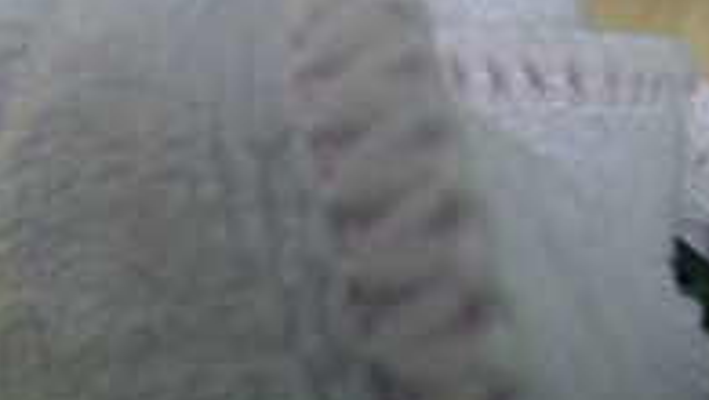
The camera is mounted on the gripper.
The spot at pixel column 605, row 107 is how far from the camera?
A: 149 millimetres
B: 77 millimetres
C: 287 millimetres
D: 553 millimetres
B: 77 millimetres
is the spot at pixel column 554, row 227 further away than 40 millimetres from cam
A: No
B: Yes
B: Yes
The spot at pixel column 19, row 147 and the spot at pixel column 49, row 201: distance?
6 millimetres
